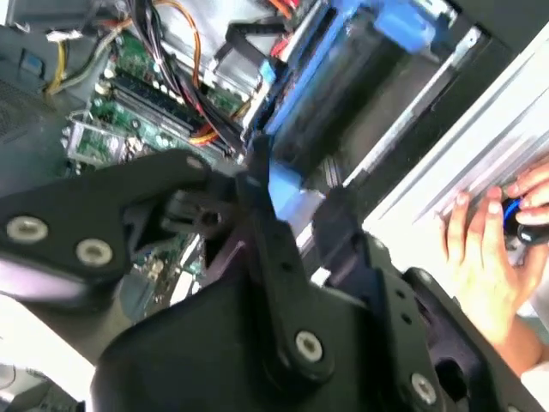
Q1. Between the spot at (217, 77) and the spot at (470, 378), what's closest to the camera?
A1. the spot at (470, 378)

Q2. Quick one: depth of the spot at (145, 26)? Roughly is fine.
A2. ~10 inches

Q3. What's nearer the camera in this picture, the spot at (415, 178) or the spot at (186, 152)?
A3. the spot at (186, 152)

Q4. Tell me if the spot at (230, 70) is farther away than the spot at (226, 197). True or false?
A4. true

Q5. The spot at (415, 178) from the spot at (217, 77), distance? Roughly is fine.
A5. ~10 inches

